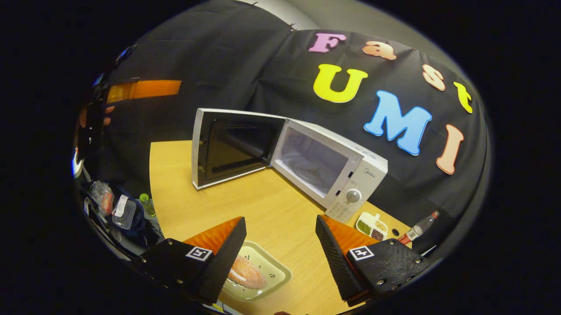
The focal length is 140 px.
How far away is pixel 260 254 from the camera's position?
9.24 inches

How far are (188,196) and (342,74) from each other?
3.409 feet

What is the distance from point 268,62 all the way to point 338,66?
621 millimetres

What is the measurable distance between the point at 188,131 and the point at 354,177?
1.396 m

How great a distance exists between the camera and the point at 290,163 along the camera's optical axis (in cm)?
56.6

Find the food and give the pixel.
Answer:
[245,272]

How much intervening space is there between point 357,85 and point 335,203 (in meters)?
0.755

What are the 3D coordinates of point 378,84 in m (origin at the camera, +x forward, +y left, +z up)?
(0.551, -0.567, 0.506)

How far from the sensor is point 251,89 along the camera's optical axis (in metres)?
1.018

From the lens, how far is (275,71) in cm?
94.1

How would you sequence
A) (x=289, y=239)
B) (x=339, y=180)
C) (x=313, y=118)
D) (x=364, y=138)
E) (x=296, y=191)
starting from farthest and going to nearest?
(x=313, y=118) → (x=364, y=138) → (x=296, y=191) → (x=339, y=180) → (x=289, y=239)

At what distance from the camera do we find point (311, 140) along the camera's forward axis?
0.477 metres

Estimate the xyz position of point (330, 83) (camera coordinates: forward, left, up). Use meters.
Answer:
(0.727, -0.316, 0.556)

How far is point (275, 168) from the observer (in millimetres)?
623

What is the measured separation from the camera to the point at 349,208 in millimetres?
362

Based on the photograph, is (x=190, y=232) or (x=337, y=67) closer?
(x=190, y=232)

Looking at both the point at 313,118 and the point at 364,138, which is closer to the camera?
the point at 364,138

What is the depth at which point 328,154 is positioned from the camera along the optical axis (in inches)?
17.56
